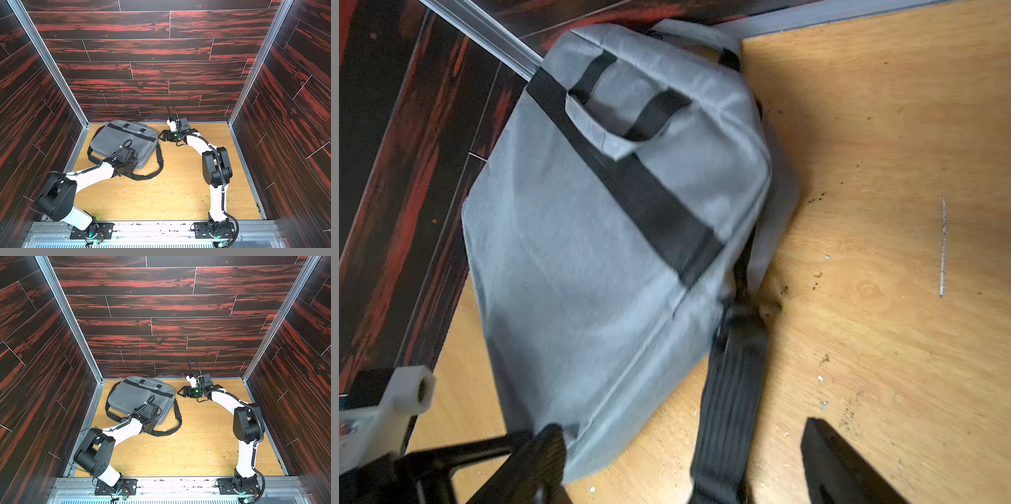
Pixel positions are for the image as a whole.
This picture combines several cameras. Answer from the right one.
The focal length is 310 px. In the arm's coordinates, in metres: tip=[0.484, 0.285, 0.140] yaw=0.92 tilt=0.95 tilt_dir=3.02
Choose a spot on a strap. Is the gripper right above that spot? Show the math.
Strap: at (732, 395)
Where the gripper would land: (790, 406)
Offset right in the image ~ -0.032 m
Offset up in the image ~ 0.006 m
Image right, in the arm's axes = (cos(yaw), sin(yaw)) = (cos(0.92), sin(0.92)) = (0.606, 0.796)
Image up, in the arm's axes = (-sin(yaw), cos(yaw)) = (-0.796, 0.606)
Move = offset right * image right + offset up * image up = -0.032 * (0.606, 0.796) + 0.006 * (-0.796, 0.606) = (-0.024, -0.022) m
Target = tip + move = (0.484, 0.285) + (-0.024, -0.022) = (0.460, 0.263) m
Distance to move = sqrt((-0.024)**2 + (-0.022)**2) = 0.033 m
Lined up (within 0.02 m)? 0.033 >= 0.02, so no
